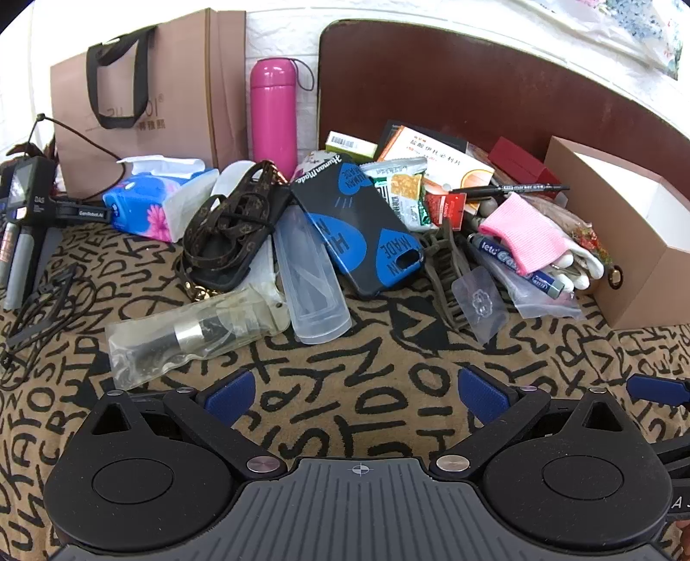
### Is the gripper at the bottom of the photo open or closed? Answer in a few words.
It is open.

### Estimate depth: the tan letter-print cloth seen at (388, 354). (in m) A rough figure will do.
approximately 0.24 m

### Compute the depth of the point seen at (362, 229) in camera coordinates. (in m) A rough figure will do.
approximately 0.28 m

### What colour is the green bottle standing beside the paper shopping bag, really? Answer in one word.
Pink

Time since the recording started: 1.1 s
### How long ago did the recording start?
The recording started 1.1 s ago.

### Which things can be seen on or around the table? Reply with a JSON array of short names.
["paper shopping bag", "bottle", "tissue pack", "brown strap", "clear plastic case", "clear plastic pouch", "black and blue item", "hair claw clip", "snack packet", "pens", "pink cloth", "cardboard box", "black cables", "patterned tablecloth", "robot gripper"]

